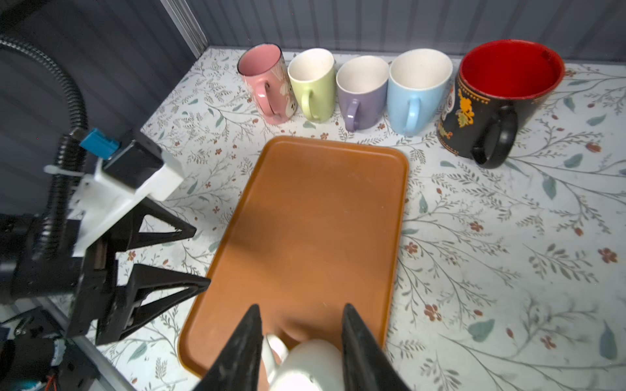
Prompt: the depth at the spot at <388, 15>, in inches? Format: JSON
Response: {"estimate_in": 18.4}

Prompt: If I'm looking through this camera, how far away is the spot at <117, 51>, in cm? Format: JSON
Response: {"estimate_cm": 57.5}

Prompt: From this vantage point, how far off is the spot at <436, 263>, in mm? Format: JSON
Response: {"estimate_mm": 292}

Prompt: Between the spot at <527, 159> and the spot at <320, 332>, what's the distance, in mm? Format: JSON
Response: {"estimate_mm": 380}

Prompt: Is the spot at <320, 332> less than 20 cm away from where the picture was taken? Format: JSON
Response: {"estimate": false}

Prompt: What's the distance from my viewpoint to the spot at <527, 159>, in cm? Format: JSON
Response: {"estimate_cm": 32.4}

